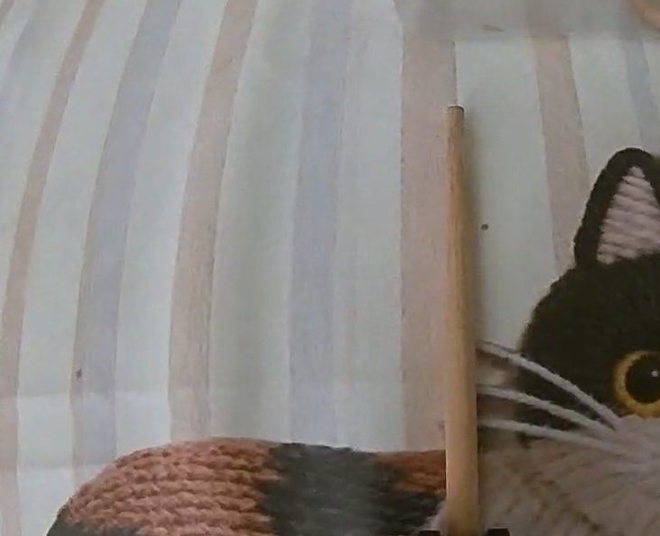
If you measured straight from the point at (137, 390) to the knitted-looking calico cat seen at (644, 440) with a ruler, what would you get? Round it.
14 centimetres.
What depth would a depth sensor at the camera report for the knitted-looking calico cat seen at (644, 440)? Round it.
11 centimetres.
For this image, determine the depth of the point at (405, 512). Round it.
12 centimetres.
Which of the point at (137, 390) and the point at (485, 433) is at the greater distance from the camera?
The point at (137, 390).
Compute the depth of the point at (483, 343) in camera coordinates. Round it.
13 centimetres.
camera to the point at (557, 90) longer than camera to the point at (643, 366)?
Yes.
